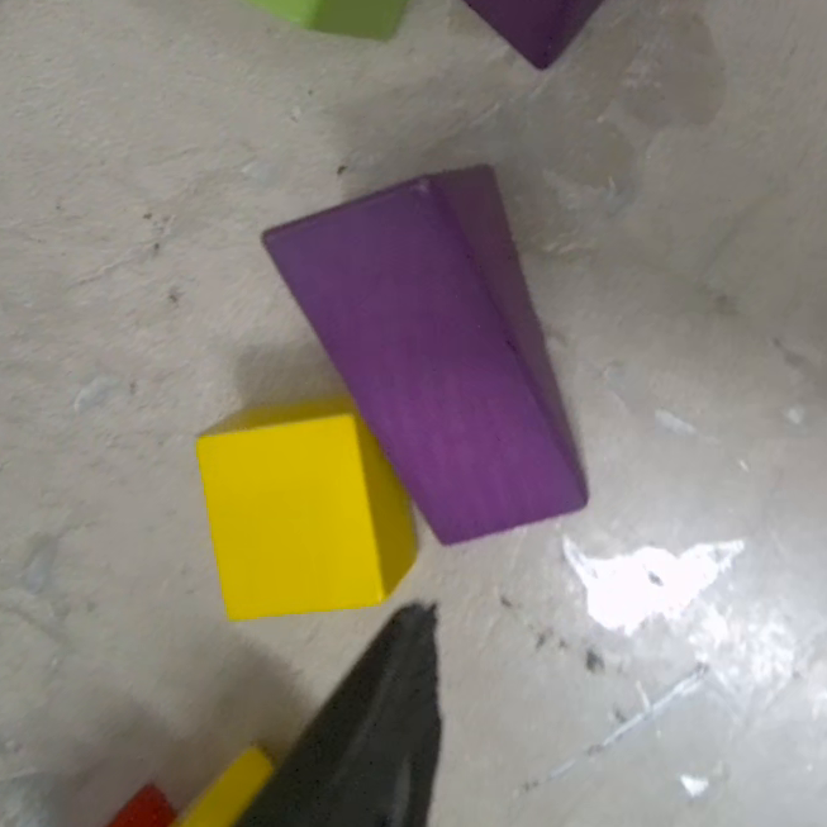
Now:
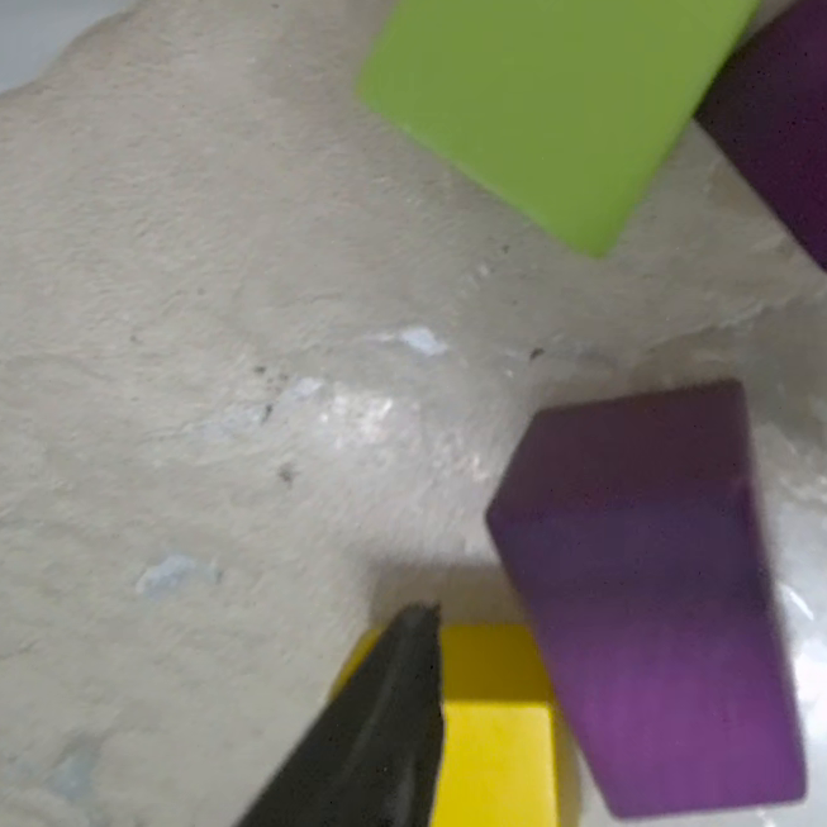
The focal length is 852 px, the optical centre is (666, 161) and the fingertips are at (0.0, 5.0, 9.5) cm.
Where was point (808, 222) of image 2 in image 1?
[506, 19]
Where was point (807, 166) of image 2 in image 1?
out of view
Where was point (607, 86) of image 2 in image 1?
out of view
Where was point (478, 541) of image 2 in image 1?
[316, 328]
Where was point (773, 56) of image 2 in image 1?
out of view
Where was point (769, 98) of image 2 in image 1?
out of view
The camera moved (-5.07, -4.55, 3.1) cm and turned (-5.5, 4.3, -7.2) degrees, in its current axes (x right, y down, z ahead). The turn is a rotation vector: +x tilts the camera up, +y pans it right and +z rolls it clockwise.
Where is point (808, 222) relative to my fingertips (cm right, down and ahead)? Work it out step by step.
Same point in image 1: (506, 19)
Lens distortion: small
With the camera's turn undone = (506, 19) rotated by (5.5, -4.3, 7.2) degrees = (460, -94)
Parallax in x = 460 - 808 = -348 px
Pixels from centre = 460 - 666 = -206 px
Depth = (focal length · move right - pixels from centre · move ahead) / parallax = (852 · (-5.07) - (-206) · 3.1) / (-348) = (-4319.64 - (-638.6)) / (-348) = -3681.04 / (-348) = 10.6 cm
Right of the camera = (x - centre x) · depth / focal length = (808 - 666) · 10.6 / 852 = 1.8 cm
Down from the camera = (y - centre y) · depth / focal length = (222 - 161) · 10.6 / 852 = 0.8 cm
From the fingertips = (right, down, depth) - fingertips = (1.8, 0.8, 10.6) - (0.0, 5.0, 9.5) = (1.8, -4.2, 1.1) cm
Is that point where the fingertips would close? no
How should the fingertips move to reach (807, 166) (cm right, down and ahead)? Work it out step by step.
Same point in image 1: out of view, so can't triangulate
Estimated depth ≈ 10.1 cm
Right of the camera = (x - centre x) · depth / focal length = (807 - 666) · 10.1 / 852 = 1.7 cm
Down from the camera = (y - centre y) · depth / focal length = (166 - 161) · 10.1 / 852 = 0.1 cm
From the fingertips = (right, down, depth) - fingertips = (1.7, 0.1, 10.1) - (0.0, 5.0, 9.5) = (1.7, -4.9, 0.6) cm
Is that point where the fingertips would close? no
